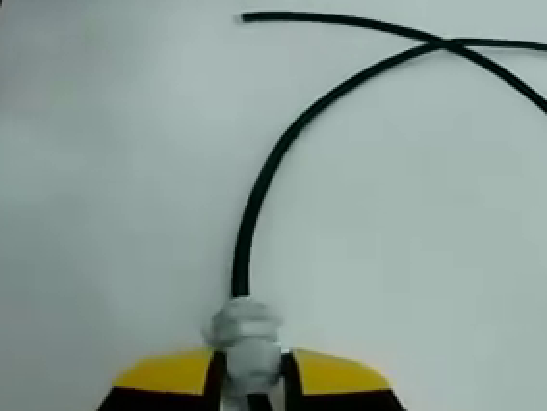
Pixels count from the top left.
<question>what is the distance from camera to pixel column 99, row 43 minus the distance to pixel column 307, row 288
Roughly is fine.</question>
<answer>approx. 116 millimetres</answer>
<question>what is the distance from camera to pixel column 443, row 20 minus the distance to pixel column 133, row 249
Roughly is fine.</question>
<answer>approx. 135 millimetres</answer>
<question>what is the distance from camera to pixel column 480, row 112 minus the distance to pixel column 428, row 307
Roughly is fine.</question>
<answer>approx. 74 millimetres</answer>
<question>Need depth of pixel column 472, row 139 from the camera. Roughly is fine.</question>
<answer>approx. 207 millimetres</answer>
<question>How far would I have to move to get from pixel column 428, row 307 to pixel column 472, row 139 in a straight line? Roughly is fine.</question>
<answer>approx. 109 millimetres</answer>
<question>Distance of pixel column 307, row 288 relative to pixel column 133, row 249? Roughly is fine.</question>
<answer>approx. 73 millimetres</answer>
